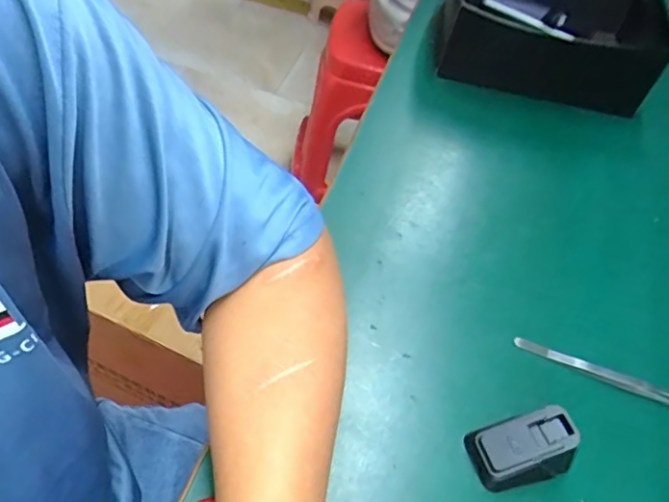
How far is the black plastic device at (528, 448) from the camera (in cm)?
38.0
